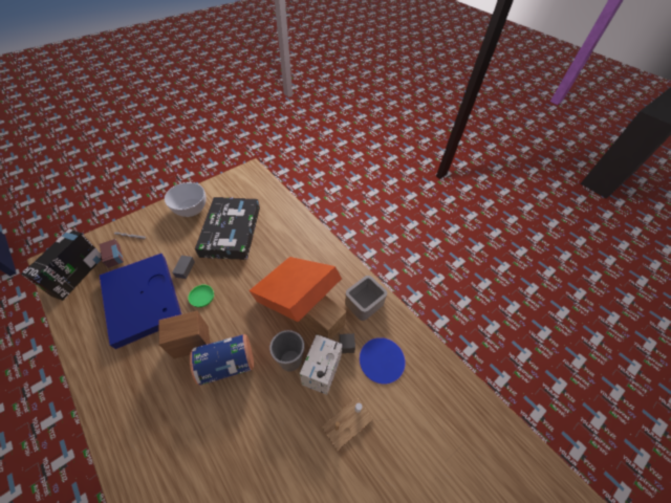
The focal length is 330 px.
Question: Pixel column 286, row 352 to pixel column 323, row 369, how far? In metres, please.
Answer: 0.12

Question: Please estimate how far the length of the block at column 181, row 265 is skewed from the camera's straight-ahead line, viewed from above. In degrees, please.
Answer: 6

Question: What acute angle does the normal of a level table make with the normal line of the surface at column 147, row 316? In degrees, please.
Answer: 0

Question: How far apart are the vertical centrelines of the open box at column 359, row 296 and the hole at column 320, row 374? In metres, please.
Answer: 0.22

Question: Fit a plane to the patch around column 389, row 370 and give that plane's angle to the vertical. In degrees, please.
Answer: 90

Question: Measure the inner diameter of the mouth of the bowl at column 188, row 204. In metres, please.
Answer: 0.10

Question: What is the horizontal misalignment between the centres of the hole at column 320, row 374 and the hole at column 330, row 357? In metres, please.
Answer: 0.04

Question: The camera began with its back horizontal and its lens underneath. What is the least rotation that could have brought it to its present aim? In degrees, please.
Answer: 36

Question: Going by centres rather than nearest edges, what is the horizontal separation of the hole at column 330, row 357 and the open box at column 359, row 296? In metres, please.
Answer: 0.18

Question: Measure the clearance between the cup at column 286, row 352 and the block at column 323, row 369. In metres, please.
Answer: 0.01

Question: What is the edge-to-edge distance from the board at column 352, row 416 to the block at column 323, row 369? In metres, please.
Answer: 0.04

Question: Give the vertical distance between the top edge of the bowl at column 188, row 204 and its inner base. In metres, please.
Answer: 0.05

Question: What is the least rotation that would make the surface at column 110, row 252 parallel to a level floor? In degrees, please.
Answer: 1

